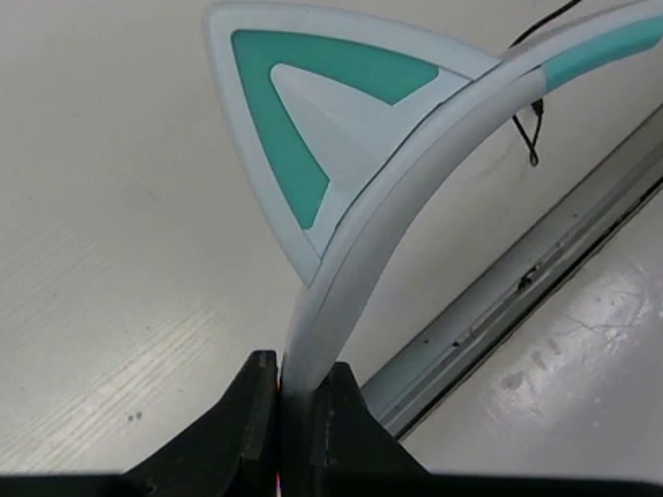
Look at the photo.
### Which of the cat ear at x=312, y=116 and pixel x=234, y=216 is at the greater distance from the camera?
That's pixel x=234, y=216.

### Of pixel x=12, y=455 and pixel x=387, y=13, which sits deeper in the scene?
Pixel x=387, y=13.

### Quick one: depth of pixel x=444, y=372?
Roughly 428 mm.

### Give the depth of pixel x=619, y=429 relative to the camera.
Close to 429 mm.

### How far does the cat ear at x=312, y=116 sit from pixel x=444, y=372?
roughly 336 mm

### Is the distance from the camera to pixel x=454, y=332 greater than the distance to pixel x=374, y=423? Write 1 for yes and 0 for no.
1

